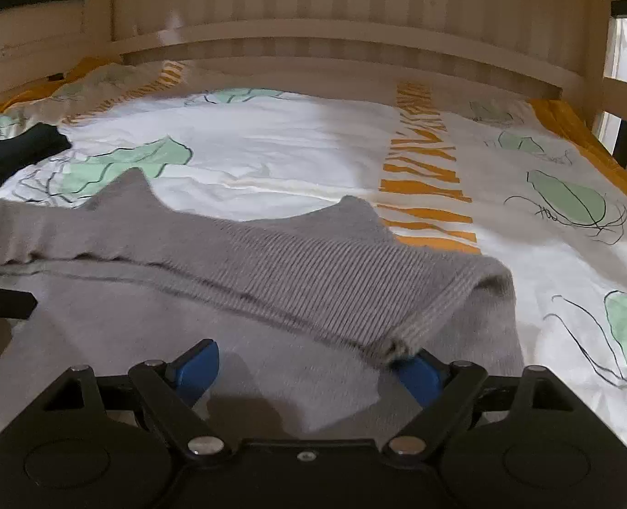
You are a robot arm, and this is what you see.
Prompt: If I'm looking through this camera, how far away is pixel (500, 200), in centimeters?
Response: ~36.1cm

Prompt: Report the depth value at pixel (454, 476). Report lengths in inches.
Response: ~1.8in

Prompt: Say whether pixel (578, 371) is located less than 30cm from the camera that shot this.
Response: Yes

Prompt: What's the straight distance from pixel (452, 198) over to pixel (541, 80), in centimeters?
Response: ~91.1cm

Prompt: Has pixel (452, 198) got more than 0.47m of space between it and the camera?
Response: No

